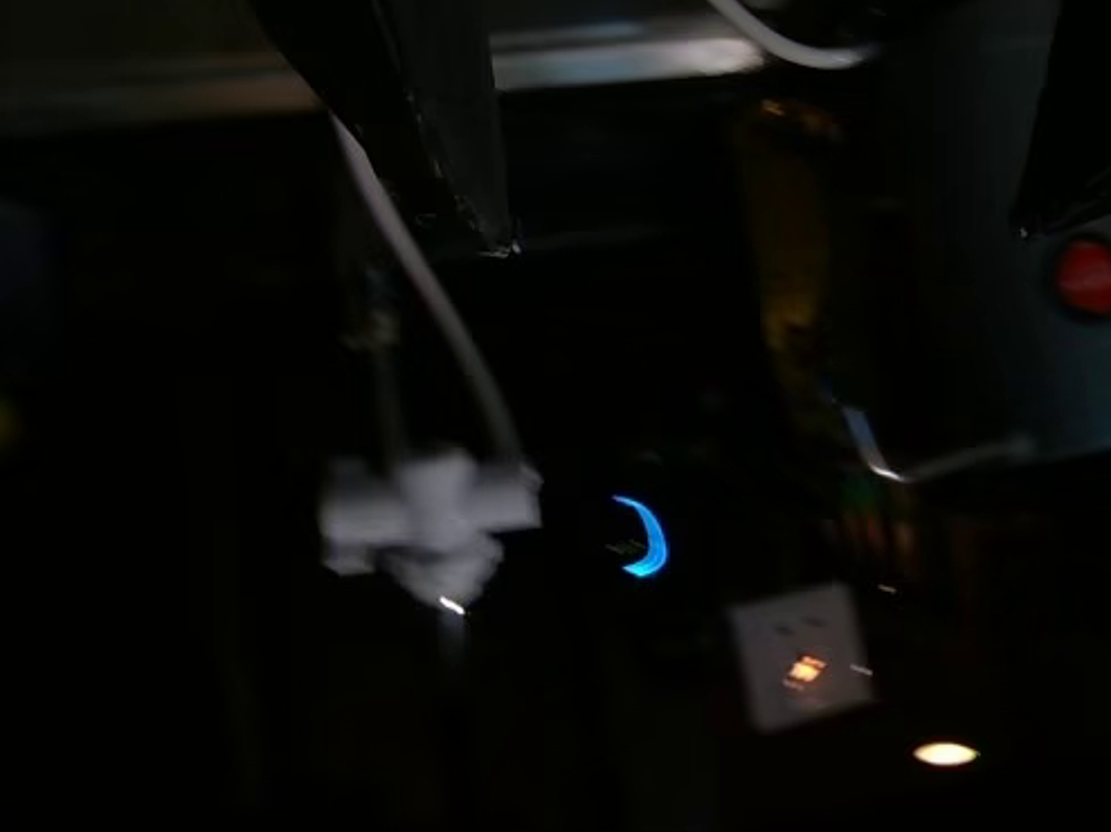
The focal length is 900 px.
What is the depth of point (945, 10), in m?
0.471
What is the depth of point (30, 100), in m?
0.454
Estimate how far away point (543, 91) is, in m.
0.524
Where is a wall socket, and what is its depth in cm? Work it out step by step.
Location: (801, 644)
Edges: (787, 596), (816, 719)
Span in pixels = √((816 − 787)² + (719 − 596)²) = 126 px
Real span ≈ 8.4 cm
Depth = focal length × real span ÷ span in pixels = 900 × 8.4 ÷ 126 = 60.0 cm
